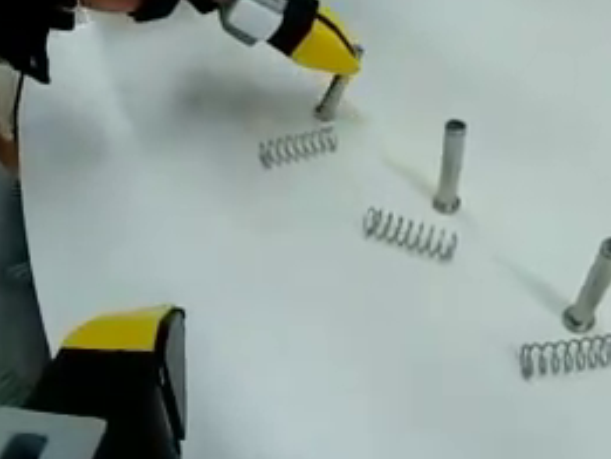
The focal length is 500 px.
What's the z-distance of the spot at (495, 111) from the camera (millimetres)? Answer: ~357 millimetres
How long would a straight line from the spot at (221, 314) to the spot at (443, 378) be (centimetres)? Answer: ~11.2 centimetres
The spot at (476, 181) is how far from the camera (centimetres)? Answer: ~30.3 centimetres
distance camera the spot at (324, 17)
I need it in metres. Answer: ~0.320 metres
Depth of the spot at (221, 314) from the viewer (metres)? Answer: ~0.251 metres
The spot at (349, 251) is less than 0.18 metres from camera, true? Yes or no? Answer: no
